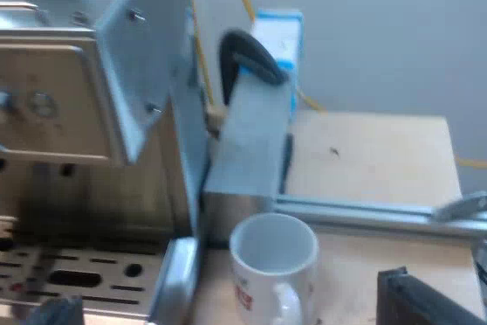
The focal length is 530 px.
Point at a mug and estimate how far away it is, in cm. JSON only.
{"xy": [274, 246], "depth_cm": 54.6}
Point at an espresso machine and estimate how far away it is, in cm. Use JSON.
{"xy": [69, 136], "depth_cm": 36.8}
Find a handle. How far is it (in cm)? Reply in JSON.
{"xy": [288, 324], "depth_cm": 45.9}
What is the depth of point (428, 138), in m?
0.769
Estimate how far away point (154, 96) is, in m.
0.425
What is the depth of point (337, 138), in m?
0.783
